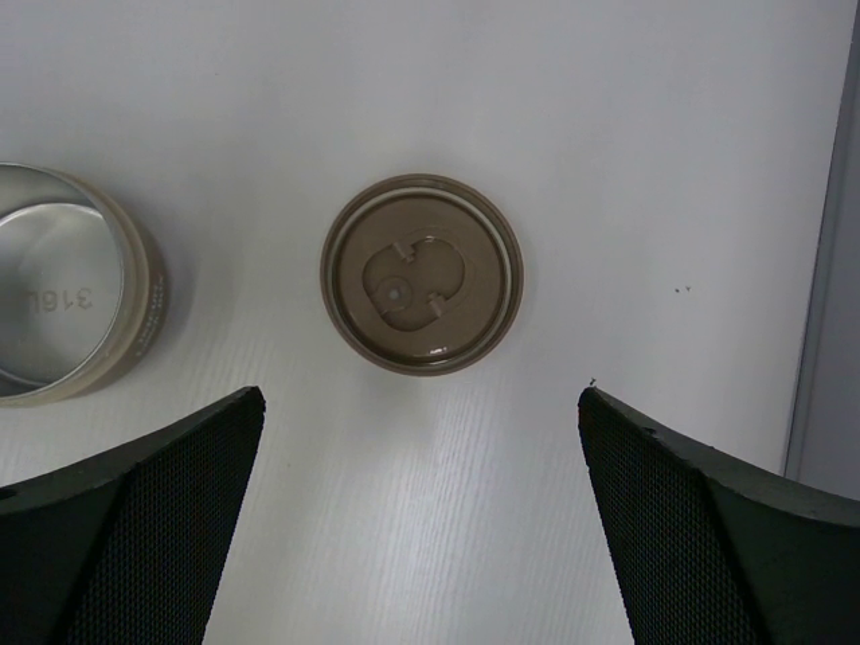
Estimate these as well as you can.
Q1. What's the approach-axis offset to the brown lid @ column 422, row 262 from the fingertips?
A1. roughly 146 millimetres

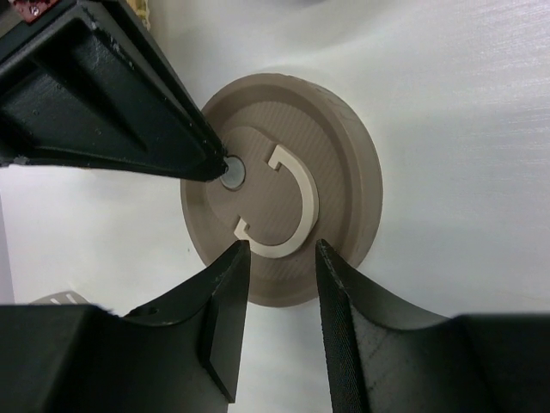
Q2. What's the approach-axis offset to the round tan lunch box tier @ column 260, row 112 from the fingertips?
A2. roughly 60 millimetres

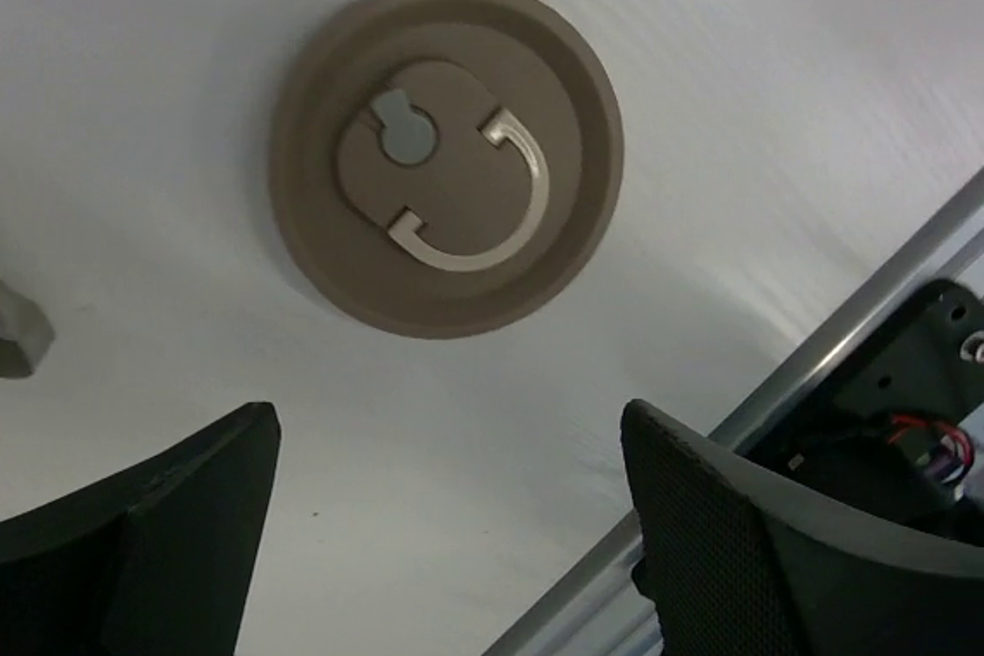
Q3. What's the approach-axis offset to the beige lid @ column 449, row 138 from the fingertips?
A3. roughly 100 millimetres

